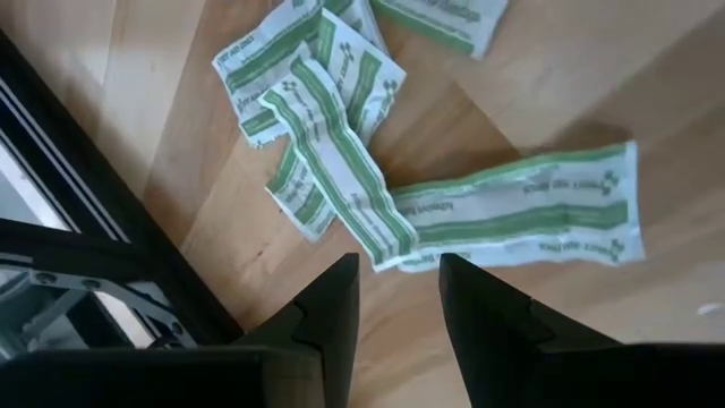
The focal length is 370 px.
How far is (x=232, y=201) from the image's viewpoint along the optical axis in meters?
0.19

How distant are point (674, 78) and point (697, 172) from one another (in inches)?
0.98

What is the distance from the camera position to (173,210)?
224 mm

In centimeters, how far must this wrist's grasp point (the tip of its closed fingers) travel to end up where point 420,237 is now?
3.3

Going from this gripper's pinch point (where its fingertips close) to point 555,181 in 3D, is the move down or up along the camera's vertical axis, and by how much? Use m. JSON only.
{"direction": "up", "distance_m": 0.025}

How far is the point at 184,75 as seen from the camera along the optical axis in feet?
0.58

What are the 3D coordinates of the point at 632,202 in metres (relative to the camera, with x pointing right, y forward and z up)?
(0.074, 0.102, 0.000)

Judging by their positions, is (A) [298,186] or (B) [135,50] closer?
(A) [298,186]

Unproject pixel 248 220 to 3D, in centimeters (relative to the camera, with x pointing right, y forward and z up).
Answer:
(-6.3, 19.0, -0.9)

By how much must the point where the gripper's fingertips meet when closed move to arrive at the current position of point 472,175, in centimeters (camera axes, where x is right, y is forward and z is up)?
(2.4, 1.2, 2.8)

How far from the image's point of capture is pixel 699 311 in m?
0.10

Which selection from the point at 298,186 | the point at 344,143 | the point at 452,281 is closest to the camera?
the point at 452,281

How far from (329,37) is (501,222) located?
87mm

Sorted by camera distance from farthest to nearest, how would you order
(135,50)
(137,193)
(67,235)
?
1. (137,193)
2. (67,235)
3. (135,50)

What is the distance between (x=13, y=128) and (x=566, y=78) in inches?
13.68

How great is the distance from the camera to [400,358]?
17.2 cm

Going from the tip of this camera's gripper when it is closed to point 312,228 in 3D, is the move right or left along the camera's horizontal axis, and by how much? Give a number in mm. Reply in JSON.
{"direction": "left", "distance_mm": 37}

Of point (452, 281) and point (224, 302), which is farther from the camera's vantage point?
point (224, 302)

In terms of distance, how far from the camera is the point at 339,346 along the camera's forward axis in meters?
0.07

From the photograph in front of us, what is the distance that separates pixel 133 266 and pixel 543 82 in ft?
0.80

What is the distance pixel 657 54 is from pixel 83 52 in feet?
0.89

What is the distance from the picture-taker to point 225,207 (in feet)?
0.65

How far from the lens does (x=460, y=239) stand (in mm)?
132

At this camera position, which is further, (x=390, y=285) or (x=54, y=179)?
(x=54, y=179)

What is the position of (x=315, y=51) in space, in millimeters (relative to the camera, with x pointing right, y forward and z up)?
(-20, 132, 55)

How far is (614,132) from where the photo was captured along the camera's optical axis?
0.322ft
